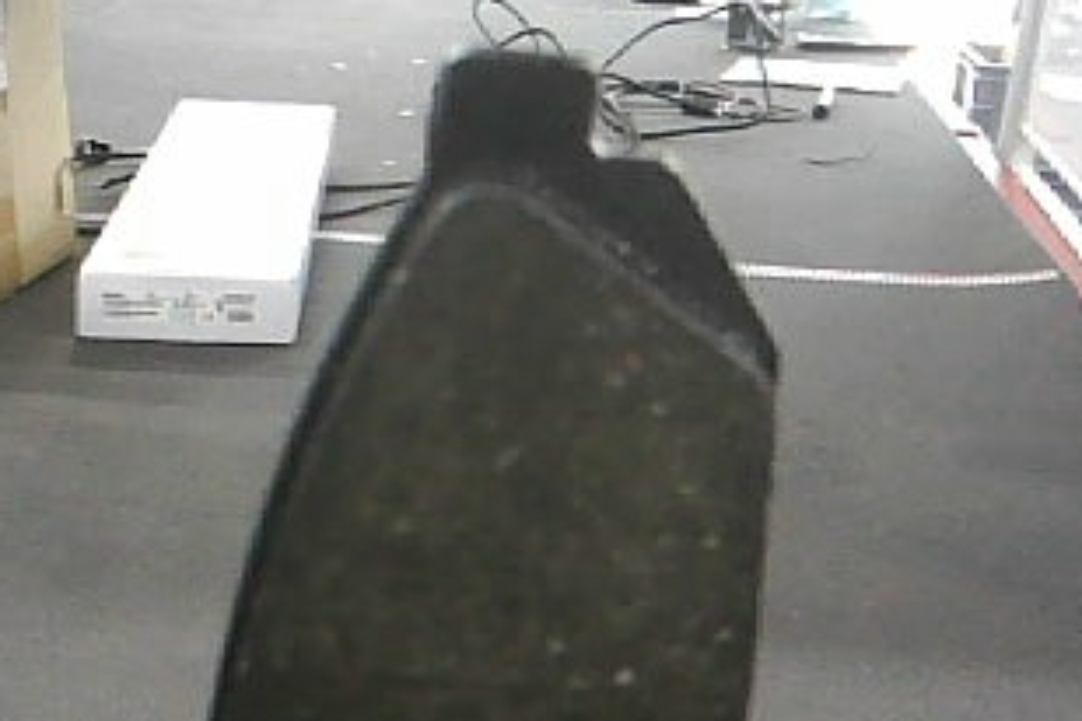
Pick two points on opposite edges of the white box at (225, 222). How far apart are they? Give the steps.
Real size ≈ 14.0 cm
Edges: (113, 217), (312, 227)
Apparent size = sqrt((312 - 113)^2 + (227 - 217)^2) = 199 px
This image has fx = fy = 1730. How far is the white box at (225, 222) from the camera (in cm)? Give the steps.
Depth = focal length * real size / apparent size = 1730 * 14.0 / 199 = 121.7 cm
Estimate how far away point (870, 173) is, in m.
1.665
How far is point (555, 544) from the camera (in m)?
0.111
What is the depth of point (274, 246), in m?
1.154
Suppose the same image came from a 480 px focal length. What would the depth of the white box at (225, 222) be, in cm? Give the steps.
Depth = focal length * real size / apparent size = 480 * 14.0 / 199 = 33.8 cm
